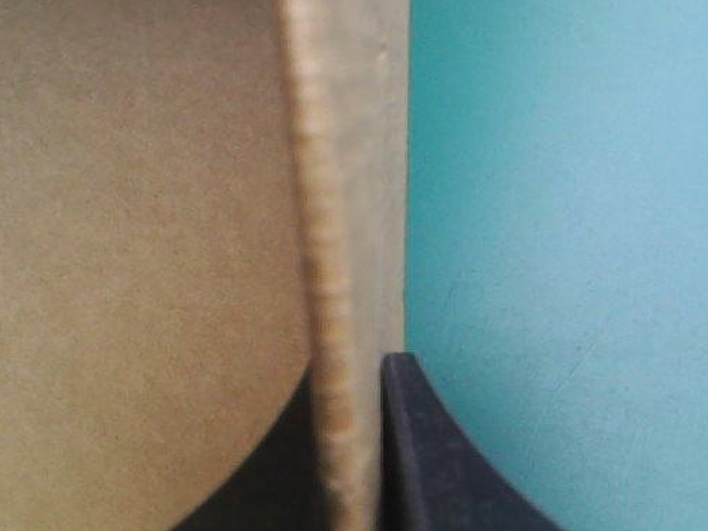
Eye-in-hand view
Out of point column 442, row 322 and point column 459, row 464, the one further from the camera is point column 442, row 322.
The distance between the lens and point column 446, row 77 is 0.485 m.
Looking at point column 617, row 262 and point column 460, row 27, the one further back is point column 460, row 27.
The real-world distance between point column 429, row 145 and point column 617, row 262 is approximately 0.142 m.
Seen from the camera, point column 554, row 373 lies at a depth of 0.406 m.
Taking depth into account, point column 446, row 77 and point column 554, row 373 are 0.214 m apart.
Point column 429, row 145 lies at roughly 0.472 m from the camera.
